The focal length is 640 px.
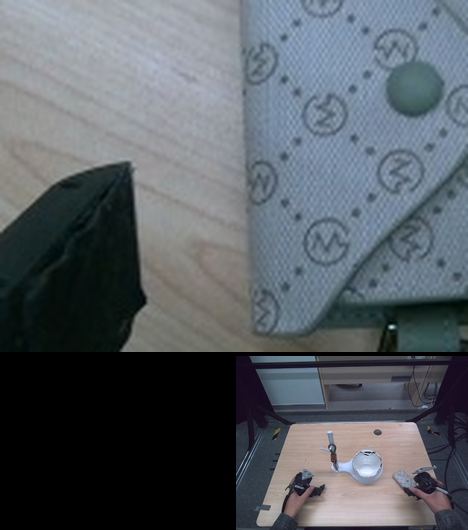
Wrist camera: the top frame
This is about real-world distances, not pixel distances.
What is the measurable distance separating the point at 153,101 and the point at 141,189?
21 millimetres

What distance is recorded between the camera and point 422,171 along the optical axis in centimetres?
11.4

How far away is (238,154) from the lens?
0.146 meters

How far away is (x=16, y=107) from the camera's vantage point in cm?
15.6

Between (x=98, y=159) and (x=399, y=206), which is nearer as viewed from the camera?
(x=399, y=206)

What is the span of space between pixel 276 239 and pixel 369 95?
0.032m

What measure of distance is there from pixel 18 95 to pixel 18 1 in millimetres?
24

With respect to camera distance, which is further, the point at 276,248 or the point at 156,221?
the point at 156,221

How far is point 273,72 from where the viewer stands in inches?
4.90

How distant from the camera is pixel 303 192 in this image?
119mm

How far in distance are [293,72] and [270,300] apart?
44mm

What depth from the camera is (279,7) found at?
4.96 inches

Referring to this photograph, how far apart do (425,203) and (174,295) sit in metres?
0.059

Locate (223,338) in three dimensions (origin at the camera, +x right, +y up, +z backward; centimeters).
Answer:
(-0.2, -3.5, -13.8)

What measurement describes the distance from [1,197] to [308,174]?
75 millimetres

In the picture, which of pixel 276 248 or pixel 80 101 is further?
pixel 80 101

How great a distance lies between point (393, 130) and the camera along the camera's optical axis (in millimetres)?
116

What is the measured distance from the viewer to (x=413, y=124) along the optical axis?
4.53 inches

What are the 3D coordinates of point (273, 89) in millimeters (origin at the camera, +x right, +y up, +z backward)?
(8, 17, -124)

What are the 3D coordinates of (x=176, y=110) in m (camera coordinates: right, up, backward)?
(-0.013, 0.015, -0.150)

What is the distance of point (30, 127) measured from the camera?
6.10 inches
